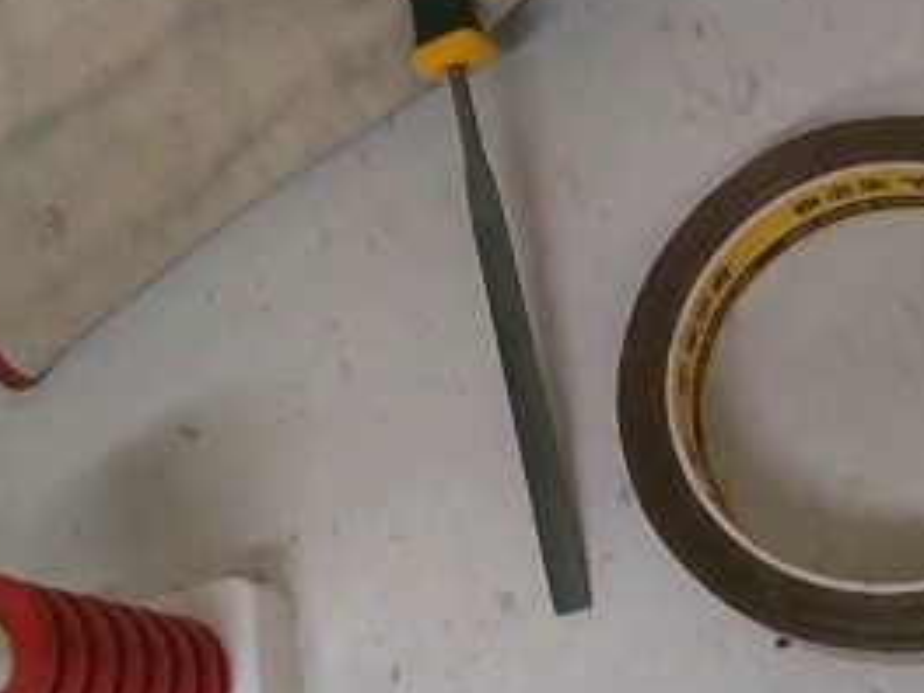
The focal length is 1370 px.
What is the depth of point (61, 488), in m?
0.309
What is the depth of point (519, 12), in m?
0.318
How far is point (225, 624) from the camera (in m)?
0.267
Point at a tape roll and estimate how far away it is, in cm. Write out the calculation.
Pixel: (845, 173)
Opposite edges: (901, 120), (901, 652)
Size in the image = 652 − 120 = 532 px
True size ≈ 9.8 cm
Distance = focal length × true size ÷ size in the image = 1370 × 9.8 ÷ 532 = 25.2 cm
